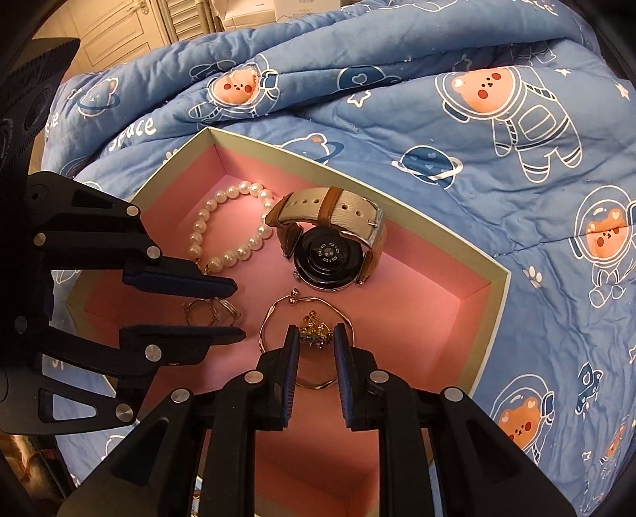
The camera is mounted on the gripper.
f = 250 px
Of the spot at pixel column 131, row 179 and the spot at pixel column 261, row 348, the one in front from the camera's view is the spot at pixel column 261, row 348.
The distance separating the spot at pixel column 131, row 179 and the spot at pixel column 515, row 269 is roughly 32.4 cm.
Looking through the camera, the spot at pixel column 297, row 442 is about 10.7 cm away.
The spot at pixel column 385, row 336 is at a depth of 12.8 cm.
